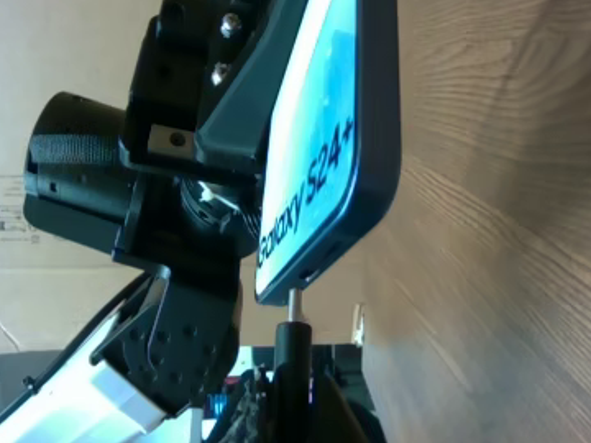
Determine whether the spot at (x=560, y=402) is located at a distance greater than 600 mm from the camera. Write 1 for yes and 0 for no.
0
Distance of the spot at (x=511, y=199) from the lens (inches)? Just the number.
14.4
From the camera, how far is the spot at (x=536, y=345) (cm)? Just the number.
33.9
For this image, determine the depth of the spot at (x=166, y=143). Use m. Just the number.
0.192
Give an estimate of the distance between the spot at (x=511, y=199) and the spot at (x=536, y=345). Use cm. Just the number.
9.8
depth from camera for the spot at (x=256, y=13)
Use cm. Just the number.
17.9
